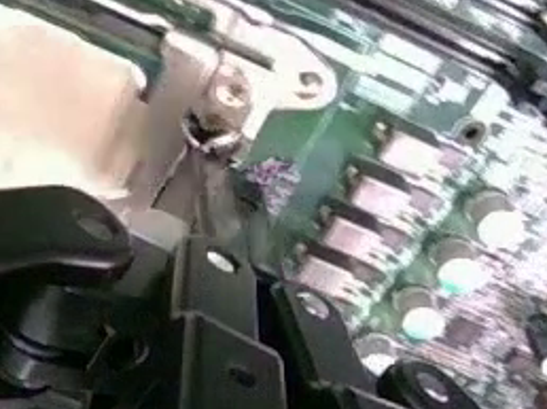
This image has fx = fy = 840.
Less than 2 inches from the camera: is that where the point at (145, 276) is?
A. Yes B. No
B
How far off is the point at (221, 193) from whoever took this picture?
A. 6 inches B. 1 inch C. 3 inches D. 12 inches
A
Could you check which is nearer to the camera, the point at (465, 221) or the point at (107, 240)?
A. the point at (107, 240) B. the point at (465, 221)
A
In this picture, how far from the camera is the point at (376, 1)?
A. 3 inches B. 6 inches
B
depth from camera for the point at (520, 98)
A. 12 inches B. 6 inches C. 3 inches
B
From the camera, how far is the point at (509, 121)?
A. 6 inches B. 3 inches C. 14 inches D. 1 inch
A
